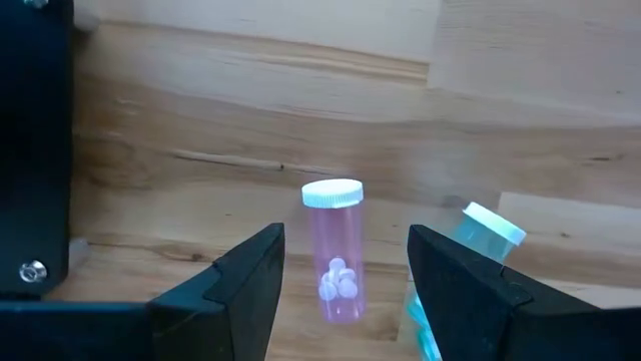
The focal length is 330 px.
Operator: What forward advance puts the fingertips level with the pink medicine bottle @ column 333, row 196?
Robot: 3.8cm from the fingertips.
